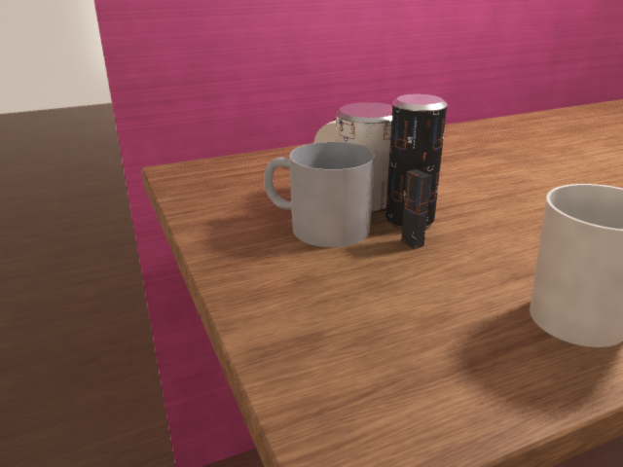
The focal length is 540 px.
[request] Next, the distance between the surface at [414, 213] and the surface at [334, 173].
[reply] 8.8 centimeters
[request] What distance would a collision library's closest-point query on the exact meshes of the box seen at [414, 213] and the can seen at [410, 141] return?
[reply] 1.5 centimeters
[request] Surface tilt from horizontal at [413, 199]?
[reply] 90 degrees
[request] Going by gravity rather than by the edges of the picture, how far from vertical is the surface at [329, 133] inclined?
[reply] 0 degrees
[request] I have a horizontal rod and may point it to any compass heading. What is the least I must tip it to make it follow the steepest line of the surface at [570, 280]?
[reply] 87 degrees
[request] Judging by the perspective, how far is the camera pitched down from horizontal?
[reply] 27 degrees
